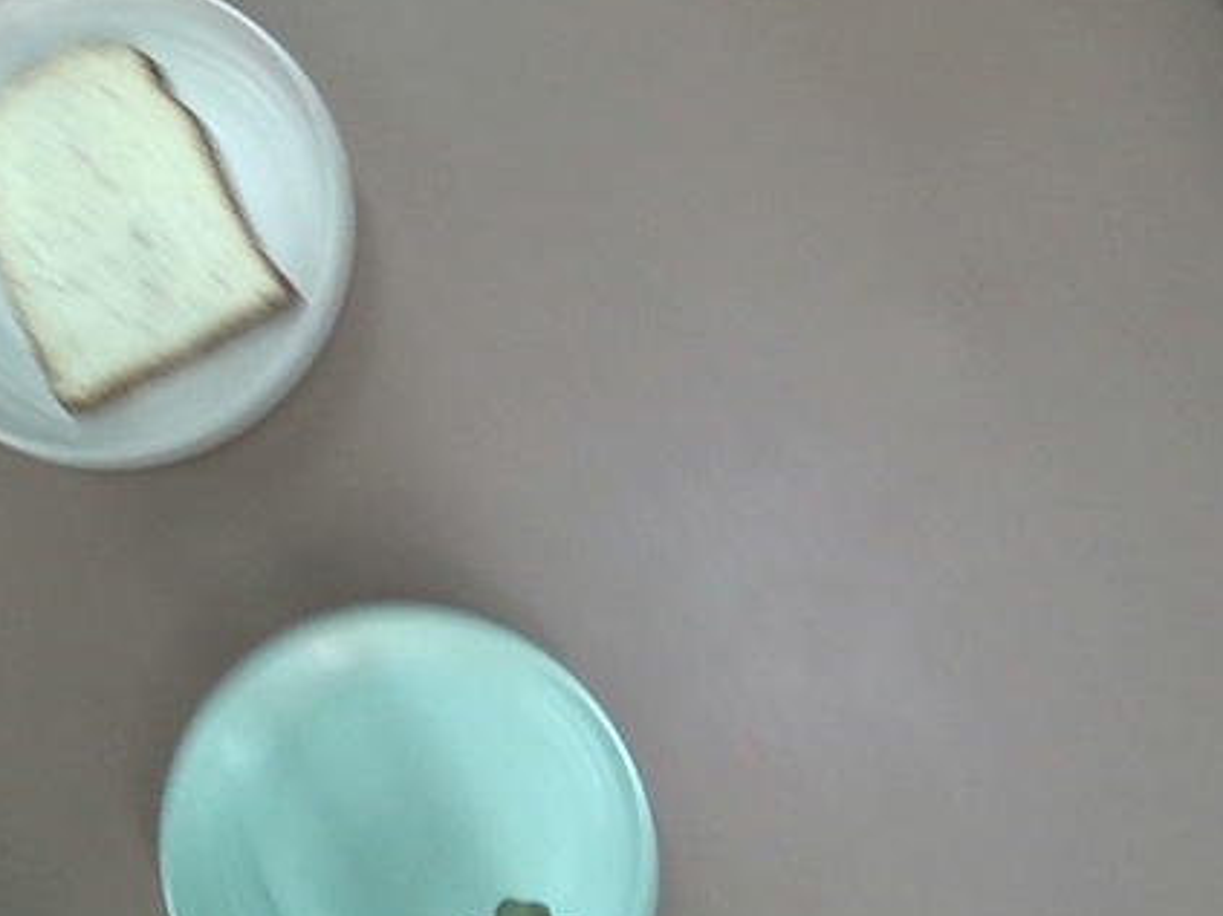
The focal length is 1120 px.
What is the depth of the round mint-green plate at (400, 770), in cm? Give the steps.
Physical size: about 19.6 cm
Edges: (163, 869), (642, 789)
Size in pixels = sqrt((642 - 163)^2 + (869 - 789)^2) = 486 px
Distance from the camera = focal length * physical size / size in pixels = 1120 * 19.6 / 486 = 45.2 cm
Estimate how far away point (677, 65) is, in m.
0.47
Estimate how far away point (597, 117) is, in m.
0.47
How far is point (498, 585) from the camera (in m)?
0.47
